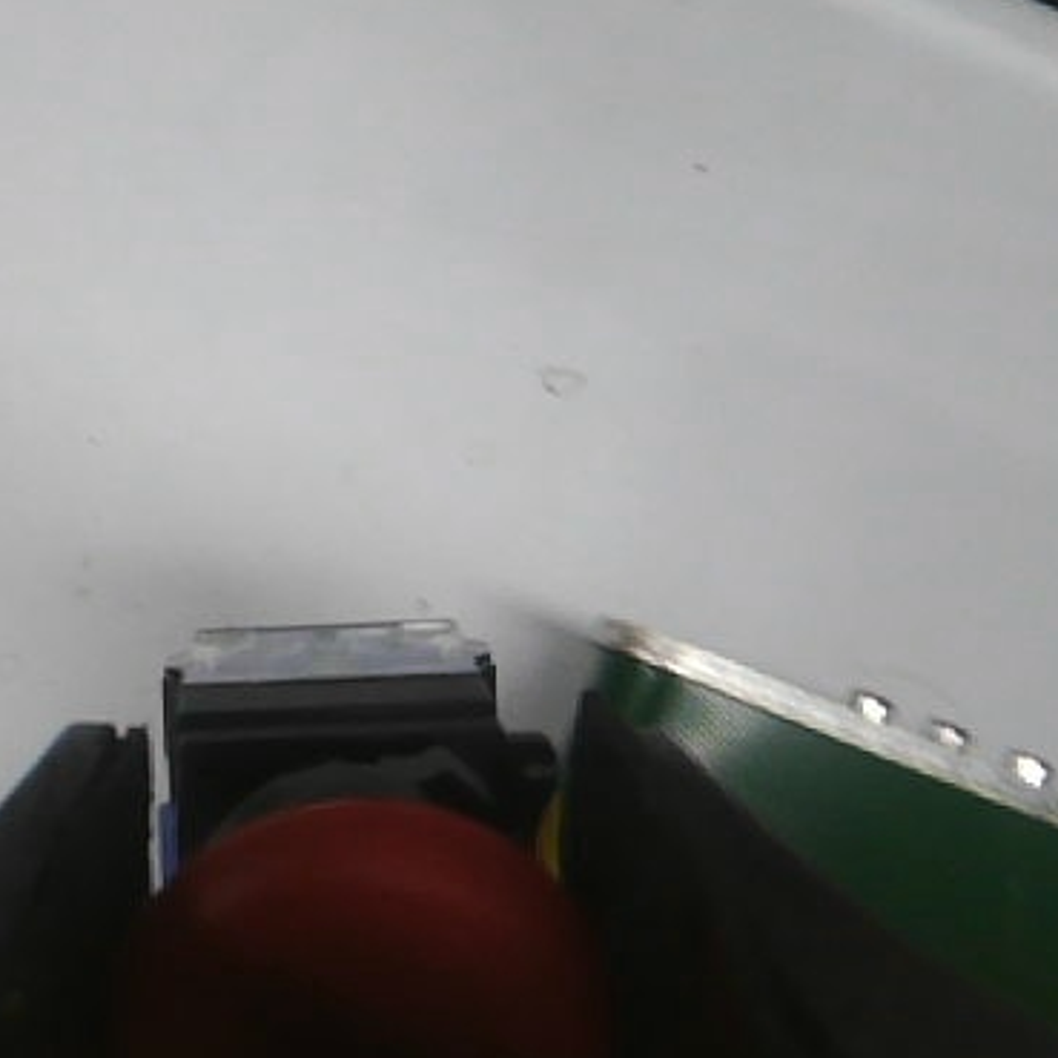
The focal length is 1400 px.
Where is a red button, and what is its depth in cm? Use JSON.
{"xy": [359, 1019], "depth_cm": 10.0}
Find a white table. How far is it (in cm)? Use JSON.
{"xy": [15, 302], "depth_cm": 28.9}
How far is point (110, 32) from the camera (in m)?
0.296
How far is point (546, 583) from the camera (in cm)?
29.2
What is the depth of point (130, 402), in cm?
28.9
